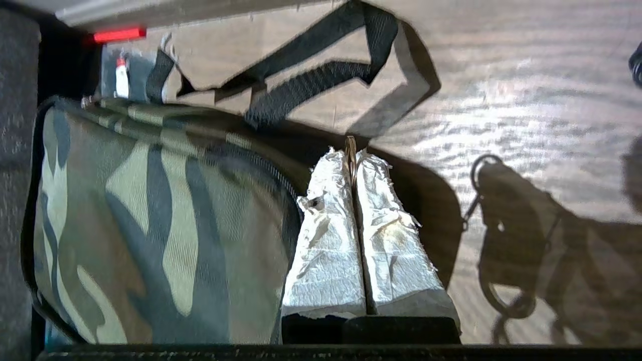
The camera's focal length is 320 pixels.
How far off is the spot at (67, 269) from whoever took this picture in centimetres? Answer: about 25.3 centimeters
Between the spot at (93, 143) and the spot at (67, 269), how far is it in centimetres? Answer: about 10.7 centimeters
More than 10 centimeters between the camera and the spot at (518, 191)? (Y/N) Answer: Y
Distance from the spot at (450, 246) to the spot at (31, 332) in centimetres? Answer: about 78.3 centimeters
